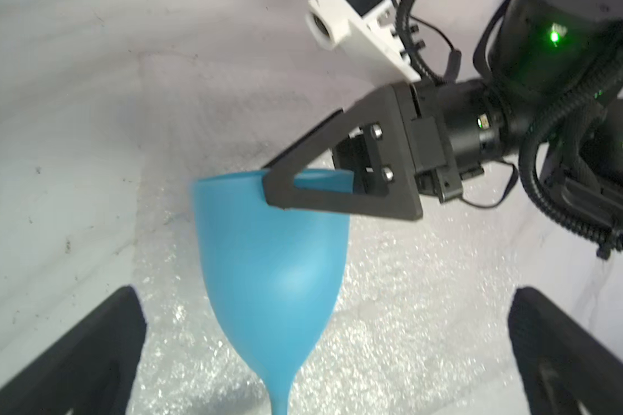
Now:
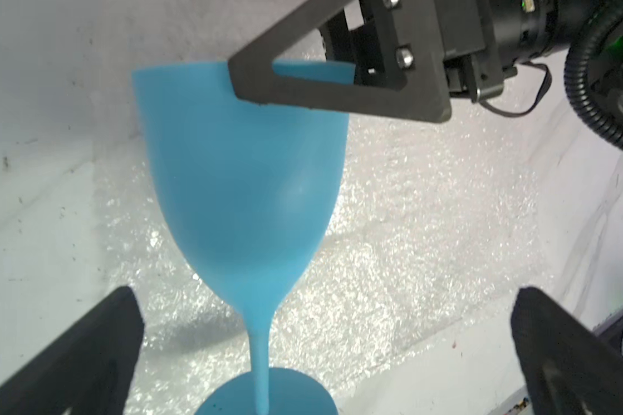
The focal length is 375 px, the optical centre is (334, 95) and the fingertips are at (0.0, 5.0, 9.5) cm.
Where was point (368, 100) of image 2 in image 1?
[362, 204]
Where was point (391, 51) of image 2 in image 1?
[378, 168]
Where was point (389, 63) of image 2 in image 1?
[377, 177]
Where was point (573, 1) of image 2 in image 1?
[518, 116]
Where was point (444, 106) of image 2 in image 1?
[417, 208]
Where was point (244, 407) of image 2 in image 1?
out of view
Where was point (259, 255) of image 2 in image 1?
[278, 329]
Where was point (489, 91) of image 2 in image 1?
[451, 194]
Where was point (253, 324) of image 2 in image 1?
[274, 389]
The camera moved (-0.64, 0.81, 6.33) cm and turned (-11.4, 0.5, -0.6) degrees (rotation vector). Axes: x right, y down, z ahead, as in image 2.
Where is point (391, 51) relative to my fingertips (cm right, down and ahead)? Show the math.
In image 1: (378, 168)
Lens distortion: small, but non-square pixels can throw off triangulation
Depth: about 14.0 cm
Right of the camera = (x - centre x) * depth / focal length = (391 - 334) * 14.0 / 375 = 2.1 cm
Down from the camera = (y - centre y) * depth / focal length = (51 - 95) * 14.0 / 375 = -1.6 cm
Offset = (right, down, depth) - fingertips = (2.1, -1.6, 14.0) - (0.0, 5.0, 9.5) = (2.1, -6.6, 4.5) cm
Would the fingertips close on that exact spot? no
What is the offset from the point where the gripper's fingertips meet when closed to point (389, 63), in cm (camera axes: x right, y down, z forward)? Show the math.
In image 1: (377, 177)
Lens distortion: small, but non-square pixels can throw off triangulation
Depth: about 14.2 cm
Right of the camera = (x - centre x) * depth / focal length = (389 - 334) * 14.2 / 375 = 2.1 cm
Down from the camera = (y - centre y) * depth / focal length = (63 - 95) * 14.2 / 375 = -1.2 cm
Offset = (right, down, depth) - fingertips = (2.1, -1.2, 14.2) - (0.0, 5.0, 9.5) = (2.1, -6.2, 4.7) cm
Would the fingertips close on that exact spot? no
